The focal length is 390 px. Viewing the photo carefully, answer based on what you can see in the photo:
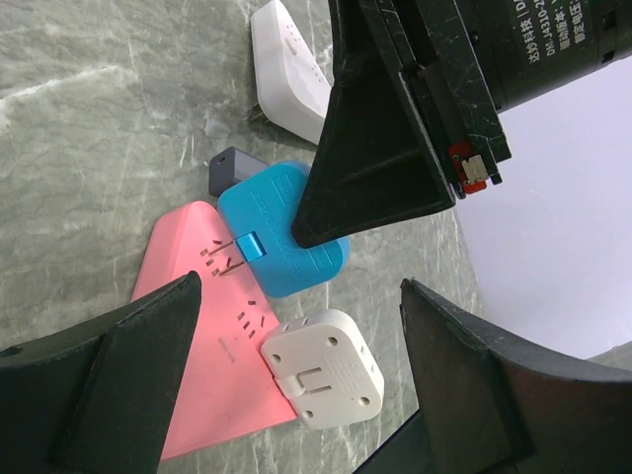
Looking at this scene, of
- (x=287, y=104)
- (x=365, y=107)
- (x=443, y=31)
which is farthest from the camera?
(x=287, y=104)

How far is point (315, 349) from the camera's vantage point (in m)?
0.207

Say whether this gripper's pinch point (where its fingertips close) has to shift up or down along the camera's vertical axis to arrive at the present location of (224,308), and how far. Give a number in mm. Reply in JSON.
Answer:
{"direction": "down", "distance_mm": 19}

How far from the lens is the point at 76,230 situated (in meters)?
0.196

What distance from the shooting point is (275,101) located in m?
0.302

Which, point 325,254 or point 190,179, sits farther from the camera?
point 190,179

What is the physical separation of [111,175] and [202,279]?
0.083m

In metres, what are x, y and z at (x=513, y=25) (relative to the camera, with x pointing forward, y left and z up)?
(0.121, -0.063, 0.068)

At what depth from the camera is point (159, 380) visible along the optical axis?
11.3cm

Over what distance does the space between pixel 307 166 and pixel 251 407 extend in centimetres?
12.8

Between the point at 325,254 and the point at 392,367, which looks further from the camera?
the point at 392,367

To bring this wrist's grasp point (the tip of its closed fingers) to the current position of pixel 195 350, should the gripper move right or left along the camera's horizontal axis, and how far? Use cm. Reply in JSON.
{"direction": "left", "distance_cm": 5.1}

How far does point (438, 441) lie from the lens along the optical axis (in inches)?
3.99

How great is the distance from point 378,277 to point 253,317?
23.0 cm

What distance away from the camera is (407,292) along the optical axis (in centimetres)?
13.8

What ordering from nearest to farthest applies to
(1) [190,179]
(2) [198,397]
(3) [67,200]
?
(2) [198,397] → (3) [67,200] → (1) [190,179]

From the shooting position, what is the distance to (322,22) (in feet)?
1.623

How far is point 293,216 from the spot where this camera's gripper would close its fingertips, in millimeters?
53

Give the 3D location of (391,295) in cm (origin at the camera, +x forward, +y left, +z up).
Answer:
(44.1, -8.8, -6.4)

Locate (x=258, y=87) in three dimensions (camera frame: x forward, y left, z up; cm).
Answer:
(31.3, 4.6, 12.4)

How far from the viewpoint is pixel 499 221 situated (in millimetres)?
723

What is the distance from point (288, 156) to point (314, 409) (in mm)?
223

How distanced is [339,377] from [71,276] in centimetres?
14.5

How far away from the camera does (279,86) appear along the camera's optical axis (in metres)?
0.298

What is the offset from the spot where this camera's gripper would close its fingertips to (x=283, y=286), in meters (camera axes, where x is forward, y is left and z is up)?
(0.057, 0.010, -0.007)

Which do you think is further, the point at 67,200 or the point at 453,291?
the point at 453,291

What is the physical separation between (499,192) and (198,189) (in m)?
0.626
